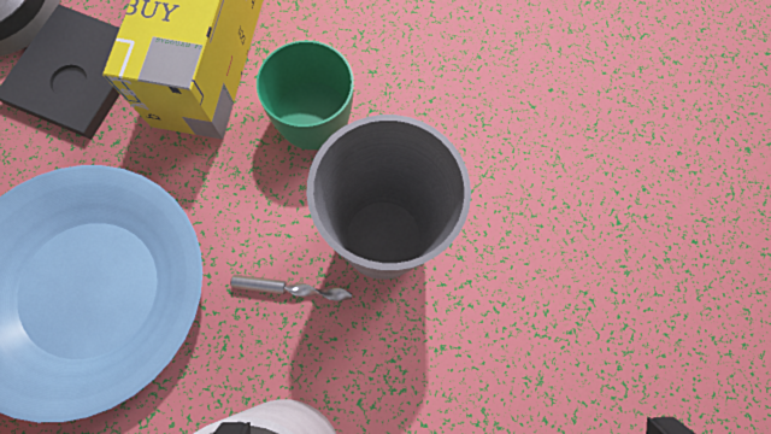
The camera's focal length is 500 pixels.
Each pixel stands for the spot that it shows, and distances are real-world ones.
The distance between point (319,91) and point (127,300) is 178 mm.
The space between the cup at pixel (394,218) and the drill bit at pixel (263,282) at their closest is 13 mm.
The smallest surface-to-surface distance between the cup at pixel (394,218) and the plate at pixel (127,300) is 78 mm.
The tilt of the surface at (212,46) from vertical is 0°.
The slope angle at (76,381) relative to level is 29°.
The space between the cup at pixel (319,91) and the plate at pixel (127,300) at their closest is 74 mm.
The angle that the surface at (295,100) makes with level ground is 0°.
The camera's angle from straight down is 16°.
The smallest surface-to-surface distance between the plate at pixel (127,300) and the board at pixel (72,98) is 29 mm.
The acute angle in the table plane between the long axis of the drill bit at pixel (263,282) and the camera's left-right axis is 7°.
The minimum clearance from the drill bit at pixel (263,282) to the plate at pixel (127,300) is 18 mm.
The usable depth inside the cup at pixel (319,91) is 39 mm.
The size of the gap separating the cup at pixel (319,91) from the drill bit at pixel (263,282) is 86 mm.
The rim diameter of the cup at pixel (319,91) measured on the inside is 55 mm.
